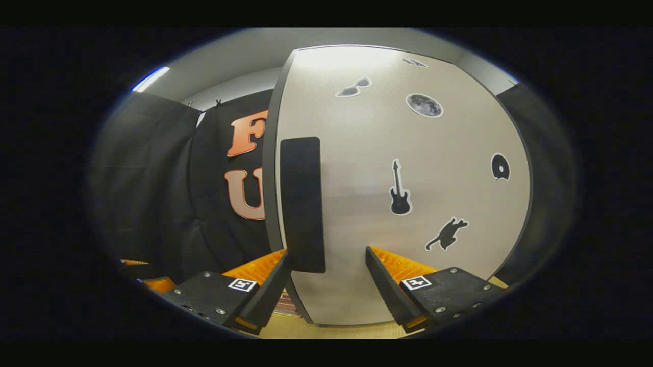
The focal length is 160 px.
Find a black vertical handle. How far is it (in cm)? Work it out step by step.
Position in the image: (302, 204)
Opposite edges: (282, 206), (322, 204)
Size in the image = √((322 − 282)² + (206 − 204)²) = 40 px
True size ≈ 3.3 cm
Depth = focal length × true size ÷ size in the image = 160 × 3.3 ÷ 40 = 13.2 cm
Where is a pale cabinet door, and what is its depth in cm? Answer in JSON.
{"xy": [407, 204], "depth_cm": 14.1}
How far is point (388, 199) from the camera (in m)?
0.143
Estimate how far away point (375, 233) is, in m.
0.144
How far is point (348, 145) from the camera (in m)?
0.151
